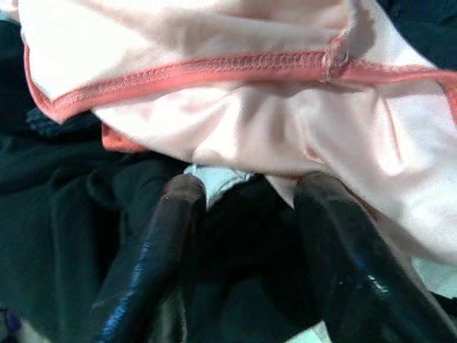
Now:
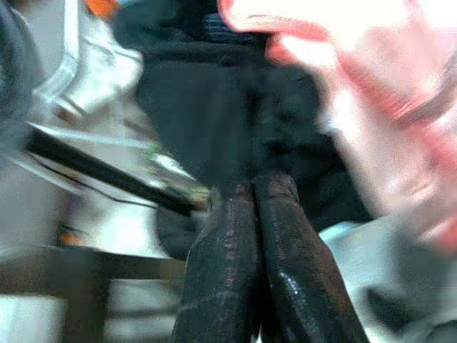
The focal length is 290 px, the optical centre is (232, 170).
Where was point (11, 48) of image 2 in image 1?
out of view
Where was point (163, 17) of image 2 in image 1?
out of view
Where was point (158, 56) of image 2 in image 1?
out of view
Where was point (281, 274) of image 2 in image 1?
on the gripper
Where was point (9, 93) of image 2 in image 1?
out of view
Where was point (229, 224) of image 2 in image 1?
on the gripper
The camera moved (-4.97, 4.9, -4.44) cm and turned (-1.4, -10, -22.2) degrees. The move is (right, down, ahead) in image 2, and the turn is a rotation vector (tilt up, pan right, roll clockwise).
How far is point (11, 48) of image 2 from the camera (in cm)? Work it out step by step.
Same point in image 1: out of view, so can't triangulate
Estimated depth: about 28.1 cm
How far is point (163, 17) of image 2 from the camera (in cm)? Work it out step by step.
Same point in image 1: out of view, so can't triangulate
Estimated depth: about 25.4 cm
